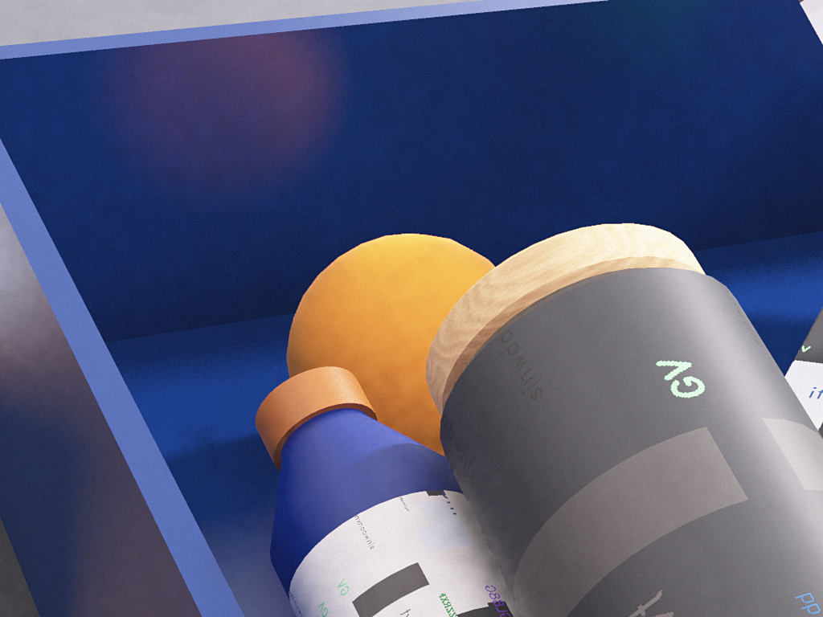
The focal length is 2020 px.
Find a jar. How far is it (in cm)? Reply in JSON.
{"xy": [628, 435], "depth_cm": 43.8}
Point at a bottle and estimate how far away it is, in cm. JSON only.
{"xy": [369, 512], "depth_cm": 49.1}
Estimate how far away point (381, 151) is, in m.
0.720
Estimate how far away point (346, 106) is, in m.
0.703
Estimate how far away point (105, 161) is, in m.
0.675
